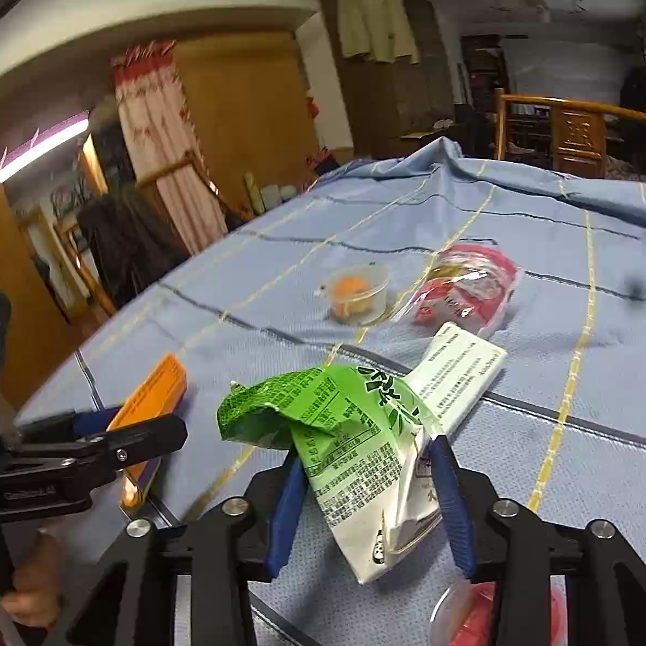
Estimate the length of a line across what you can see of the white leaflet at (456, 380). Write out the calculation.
Real span ≈ 4.1 cm
Endpoints: (423, 354), (480, 398)
Apparent span = √((480 - 423)² + (398 - 354)²) = 72 px
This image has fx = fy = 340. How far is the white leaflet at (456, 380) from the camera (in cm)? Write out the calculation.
Distance = focal length · real span / apparent span = 340 · 4.1 / 72 = 19.4 cm
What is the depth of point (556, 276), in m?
0.272
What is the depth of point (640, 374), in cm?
17.3
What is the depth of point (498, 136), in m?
0.855
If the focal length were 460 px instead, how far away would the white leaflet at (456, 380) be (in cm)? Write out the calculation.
Distance = focal length · real span / apparent span = 460 · 4.1 / 72 = 26.2 cm
